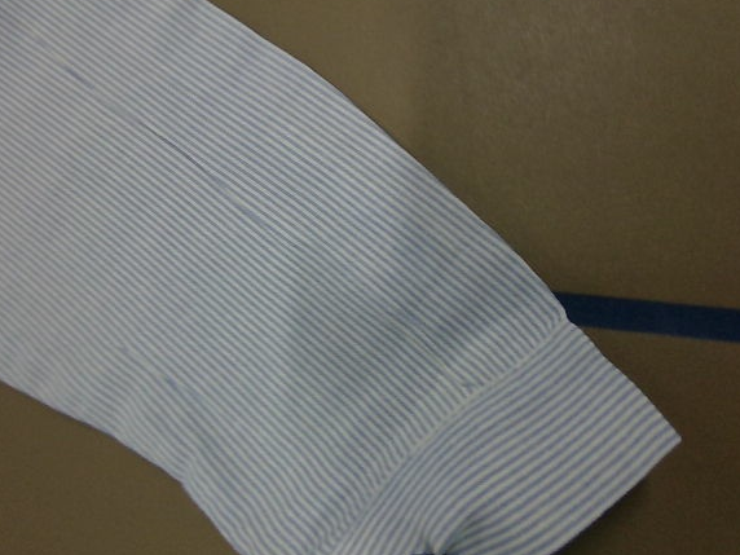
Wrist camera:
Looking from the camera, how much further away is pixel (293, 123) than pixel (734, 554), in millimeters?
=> Close to 39 mm.
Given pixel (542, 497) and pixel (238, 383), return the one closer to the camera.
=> That would be pixel (542, 497).
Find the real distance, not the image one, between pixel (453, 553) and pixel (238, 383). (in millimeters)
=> About 89 mm.
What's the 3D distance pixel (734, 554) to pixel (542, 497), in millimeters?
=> Straight line: 65 mm.
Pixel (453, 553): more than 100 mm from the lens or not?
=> yes
